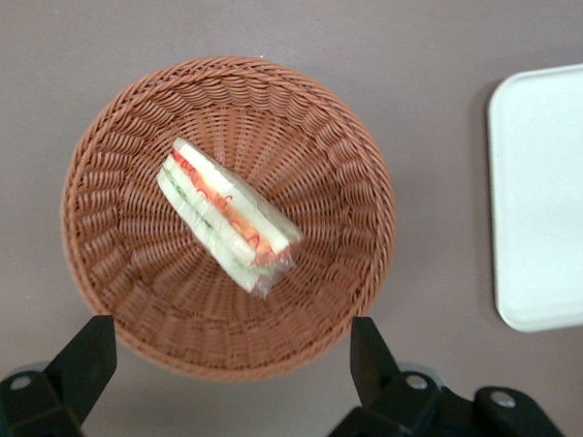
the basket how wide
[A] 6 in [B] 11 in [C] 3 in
[B] 11 in
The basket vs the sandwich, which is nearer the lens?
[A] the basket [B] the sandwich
[B] the sandwich
